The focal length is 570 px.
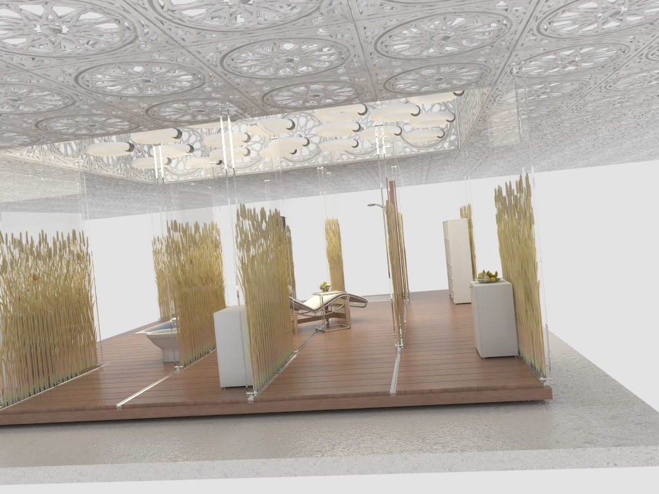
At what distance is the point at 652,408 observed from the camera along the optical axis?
14.1ft

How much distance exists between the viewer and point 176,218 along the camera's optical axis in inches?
265

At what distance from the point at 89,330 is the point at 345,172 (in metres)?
7.27

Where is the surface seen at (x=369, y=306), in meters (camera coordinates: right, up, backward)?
(0.75, -1.12, -10.75)

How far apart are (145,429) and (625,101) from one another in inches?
280

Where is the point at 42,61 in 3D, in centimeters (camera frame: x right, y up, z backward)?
(-207, 134, -413)

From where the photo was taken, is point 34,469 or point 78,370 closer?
point 34,469

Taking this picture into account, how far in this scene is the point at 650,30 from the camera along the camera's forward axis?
4.69 meters

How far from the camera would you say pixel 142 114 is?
5.89 metres

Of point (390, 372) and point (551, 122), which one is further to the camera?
point (551, 122)

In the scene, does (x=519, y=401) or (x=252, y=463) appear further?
(x=519, y=401)

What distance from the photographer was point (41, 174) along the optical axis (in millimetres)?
6310

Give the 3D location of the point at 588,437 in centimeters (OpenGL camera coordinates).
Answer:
(175, -128, -385)

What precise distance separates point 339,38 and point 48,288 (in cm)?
425

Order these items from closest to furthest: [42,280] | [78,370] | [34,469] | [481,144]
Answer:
[34,469] → [42,280] → [78,370] → [481,144]

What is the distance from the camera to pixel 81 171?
279 inches

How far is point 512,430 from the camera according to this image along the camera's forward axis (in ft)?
13.5

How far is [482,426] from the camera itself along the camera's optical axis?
4237 mm

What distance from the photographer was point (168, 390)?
5.57m

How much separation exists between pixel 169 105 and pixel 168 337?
2.87m

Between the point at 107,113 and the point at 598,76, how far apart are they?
515cm

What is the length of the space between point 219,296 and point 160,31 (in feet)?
15.4

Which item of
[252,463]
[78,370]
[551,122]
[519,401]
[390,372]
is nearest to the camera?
[252,463]
